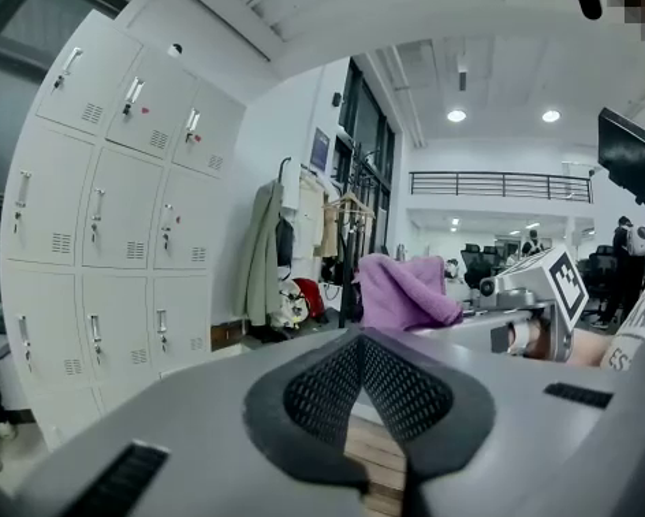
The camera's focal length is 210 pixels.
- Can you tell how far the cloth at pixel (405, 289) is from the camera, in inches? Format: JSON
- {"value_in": 5.1}
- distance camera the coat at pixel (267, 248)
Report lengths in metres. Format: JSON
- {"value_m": 1.524}
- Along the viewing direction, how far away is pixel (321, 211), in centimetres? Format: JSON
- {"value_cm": 176.0}
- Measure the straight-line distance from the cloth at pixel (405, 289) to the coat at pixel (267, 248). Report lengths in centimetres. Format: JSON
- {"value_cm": 147.1}
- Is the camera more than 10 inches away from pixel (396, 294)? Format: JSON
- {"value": false}
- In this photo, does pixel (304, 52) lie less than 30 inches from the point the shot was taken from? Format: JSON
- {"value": false}
